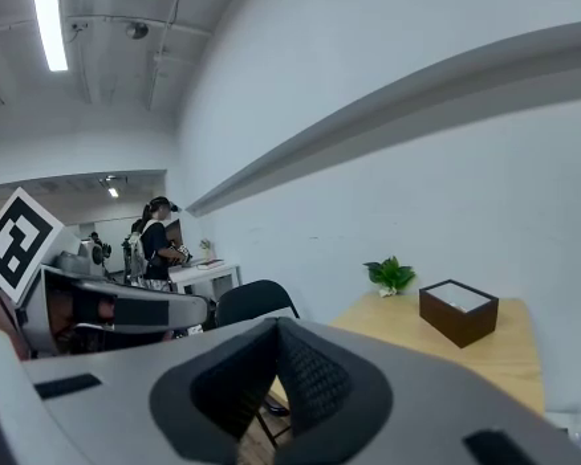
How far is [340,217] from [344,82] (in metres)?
0.630

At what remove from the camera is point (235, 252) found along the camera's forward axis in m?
1.994

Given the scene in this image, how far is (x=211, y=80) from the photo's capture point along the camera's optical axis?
1.631m

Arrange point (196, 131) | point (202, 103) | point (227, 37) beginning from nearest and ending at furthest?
point (227, 37) → point (202, 103) → point (196, 131)

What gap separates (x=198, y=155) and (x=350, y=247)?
6.545 feet

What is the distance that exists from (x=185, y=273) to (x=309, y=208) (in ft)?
4.621

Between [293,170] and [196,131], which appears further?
[196,131]

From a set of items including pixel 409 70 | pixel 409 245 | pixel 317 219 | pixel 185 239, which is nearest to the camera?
pixel 409 70

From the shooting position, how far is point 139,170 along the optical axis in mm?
2577

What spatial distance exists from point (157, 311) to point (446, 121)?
95.0cm

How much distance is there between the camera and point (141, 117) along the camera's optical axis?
99.11 inches

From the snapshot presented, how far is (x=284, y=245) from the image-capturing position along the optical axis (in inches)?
54.67

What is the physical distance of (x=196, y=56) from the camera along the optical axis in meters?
1.832

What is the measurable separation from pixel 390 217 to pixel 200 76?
2.541 meters

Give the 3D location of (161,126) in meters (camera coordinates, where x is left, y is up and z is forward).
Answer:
(2.212, 1.821, 2.771)

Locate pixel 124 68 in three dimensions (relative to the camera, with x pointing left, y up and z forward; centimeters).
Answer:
(218.1, 217.5, 163.7)

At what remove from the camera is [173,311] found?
0.462ft

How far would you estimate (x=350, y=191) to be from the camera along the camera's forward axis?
3.124 feet

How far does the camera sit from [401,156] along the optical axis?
2.443 feet

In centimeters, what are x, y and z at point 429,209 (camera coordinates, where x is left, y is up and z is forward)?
(-54.2, 8.2, 70.2)

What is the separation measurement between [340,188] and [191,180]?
6.961 ft

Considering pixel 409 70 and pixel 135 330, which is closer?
pixel 135 330
